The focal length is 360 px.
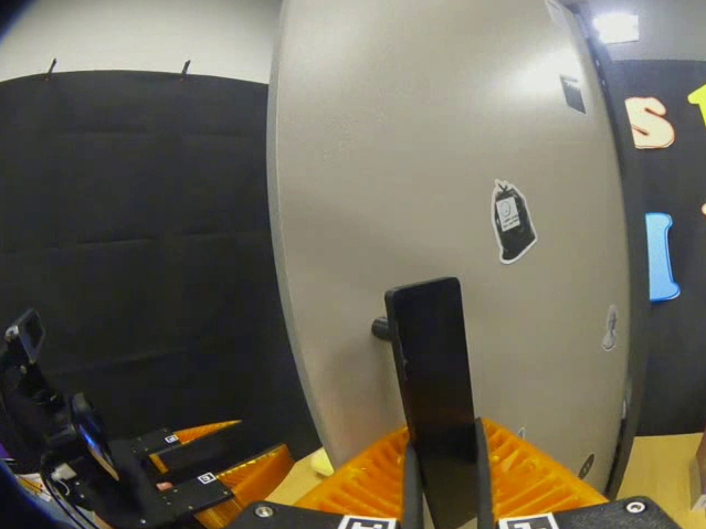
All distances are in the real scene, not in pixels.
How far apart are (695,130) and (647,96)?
20.6 centimetres

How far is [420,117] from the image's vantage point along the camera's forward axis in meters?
0.14

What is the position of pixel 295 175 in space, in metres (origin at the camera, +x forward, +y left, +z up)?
(0.114, 0.020, 0.033)

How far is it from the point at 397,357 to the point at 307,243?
0.05 meters

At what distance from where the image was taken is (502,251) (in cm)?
16.3

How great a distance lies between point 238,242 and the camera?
92.6cm

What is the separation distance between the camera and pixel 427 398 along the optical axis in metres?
0.11

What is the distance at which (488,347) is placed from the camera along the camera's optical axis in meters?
0.15

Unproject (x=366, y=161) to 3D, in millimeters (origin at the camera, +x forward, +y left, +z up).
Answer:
(128, -4, 44)

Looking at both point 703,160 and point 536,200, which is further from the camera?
point 703,160

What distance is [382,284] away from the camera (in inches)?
5.13

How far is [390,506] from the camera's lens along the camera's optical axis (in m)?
0.08

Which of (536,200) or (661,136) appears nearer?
(536,200)

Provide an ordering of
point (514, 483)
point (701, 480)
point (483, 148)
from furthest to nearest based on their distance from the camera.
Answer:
point (701, 480) → point (483, 148) → point (514, 483)

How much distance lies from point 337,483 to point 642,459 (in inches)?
32.05

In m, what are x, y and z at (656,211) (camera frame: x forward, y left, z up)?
(0.697, -0.820, 0.175)

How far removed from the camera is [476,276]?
153mm

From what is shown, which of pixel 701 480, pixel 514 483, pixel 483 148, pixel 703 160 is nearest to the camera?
pixel 514 483

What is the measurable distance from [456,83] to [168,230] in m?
0.86

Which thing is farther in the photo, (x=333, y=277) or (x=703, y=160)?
(x=703, y=160)

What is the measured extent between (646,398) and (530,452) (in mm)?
983

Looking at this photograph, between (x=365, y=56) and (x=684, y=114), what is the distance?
1.18m

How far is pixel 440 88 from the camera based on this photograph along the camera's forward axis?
0.479 feet
